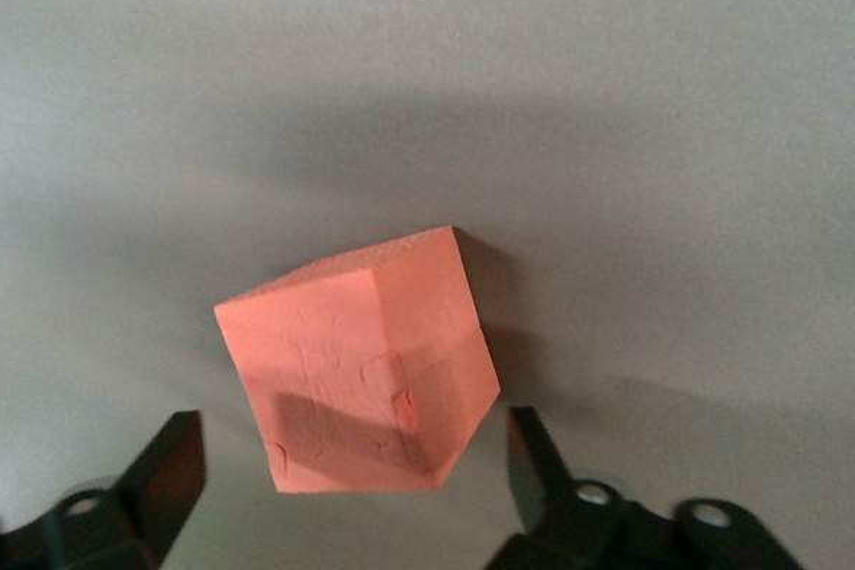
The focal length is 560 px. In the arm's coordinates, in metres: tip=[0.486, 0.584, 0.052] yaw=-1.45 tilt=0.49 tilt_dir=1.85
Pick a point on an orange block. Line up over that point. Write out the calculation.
Orange block: pixel (362, 363)
Going straight down, the gripper lands at: (357, 428)
Error right in the image ≈ 0.012 m
Error up in the image ≈ 0.030 m
Image right, in the arm's axes = (cos(yaw), sin(yaw)) = (cos(-1.45), sin(-1.45)) = (0.121, -0.993)
Image up, in the arm's axes = (-sin(yaw), cos(yaw)) = (0.993, 0.121)
Move = error right * image right + error up * image up = 0.012 * (0.121, -0.993) + 0.030 * (0.993, 0.121) = (0.031, -0.008) m
Goal = tip + move = (0.486, 0.584) + (0.031, -0.008) = (0.517, 0.576) m
Distance to move = sqrt(0.031^2 + (-0.008)^2) = 0.032 m
Lined up to begin with (within 0.02 m)? 0.032 >= 0.02, so no
